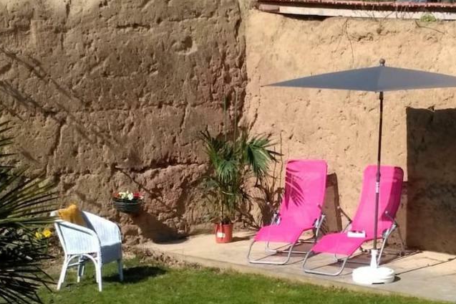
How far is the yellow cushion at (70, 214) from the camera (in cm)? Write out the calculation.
Edges: (56, 213), (87, 222)
Actual size ~ 32.6 cm
Apparent size = sqrt((87 - 56)**2 + (222 - 213)**2) = 32 px
Focal length ~ 1040 px
Depth = focal length * actual size / apparent size = 1040 * 32.6 / 32 = 1059.5 cm
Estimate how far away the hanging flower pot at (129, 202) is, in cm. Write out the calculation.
Edges: (112, 201), (143, 201)
Actual size ~ 34.7 cm
Apparent size = 143 - 112 = 31 px
Depth = focal length * actual size / apparent size = 1040 * 34.7 / 31 = 1164.1 cm
